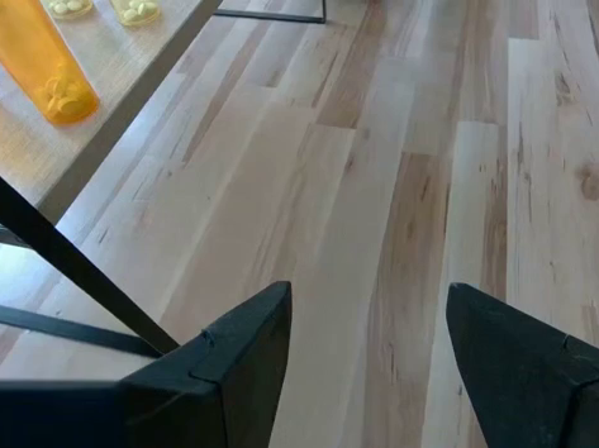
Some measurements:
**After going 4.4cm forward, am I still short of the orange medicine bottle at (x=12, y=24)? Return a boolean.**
true

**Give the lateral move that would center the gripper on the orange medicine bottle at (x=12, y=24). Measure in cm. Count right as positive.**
-12.7

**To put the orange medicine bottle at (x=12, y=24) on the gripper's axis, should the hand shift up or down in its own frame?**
up

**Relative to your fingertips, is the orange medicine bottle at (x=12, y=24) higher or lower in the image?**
higher

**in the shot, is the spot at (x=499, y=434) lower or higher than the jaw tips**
lower

